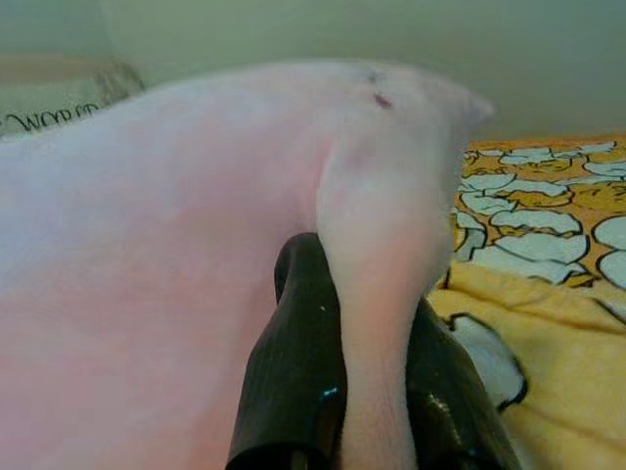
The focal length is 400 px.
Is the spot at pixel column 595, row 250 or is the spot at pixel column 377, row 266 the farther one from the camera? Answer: the spot at pixel column 595, row 250
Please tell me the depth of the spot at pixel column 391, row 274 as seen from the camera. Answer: 0.065 meters
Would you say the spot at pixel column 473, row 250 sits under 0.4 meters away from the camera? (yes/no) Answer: no
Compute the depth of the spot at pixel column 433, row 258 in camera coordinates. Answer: 0.070 meters
